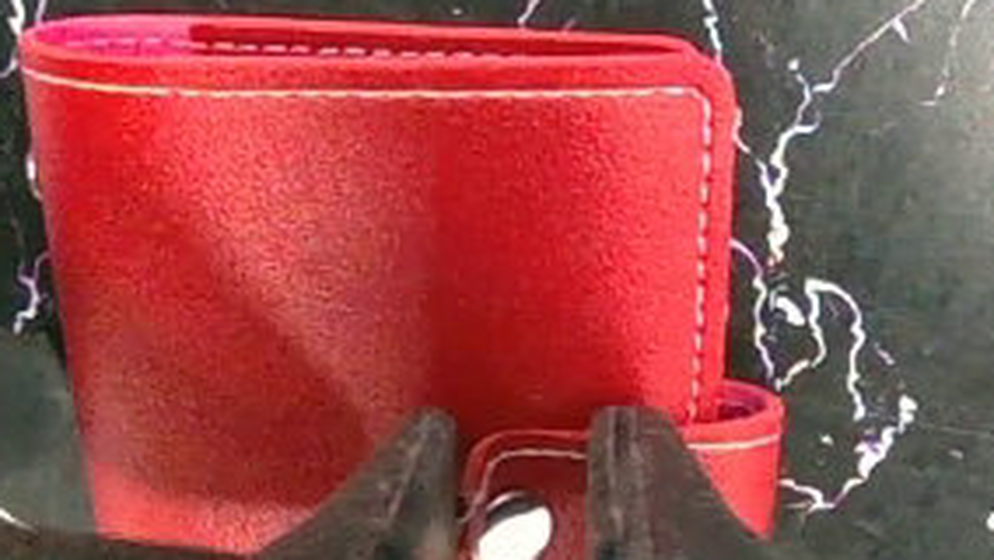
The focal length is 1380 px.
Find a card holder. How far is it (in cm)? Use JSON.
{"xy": [330, 229], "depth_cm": 14.1}
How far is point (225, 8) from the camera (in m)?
0.155
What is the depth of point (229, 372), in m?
0.149
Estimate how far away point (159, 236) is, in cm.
14.3
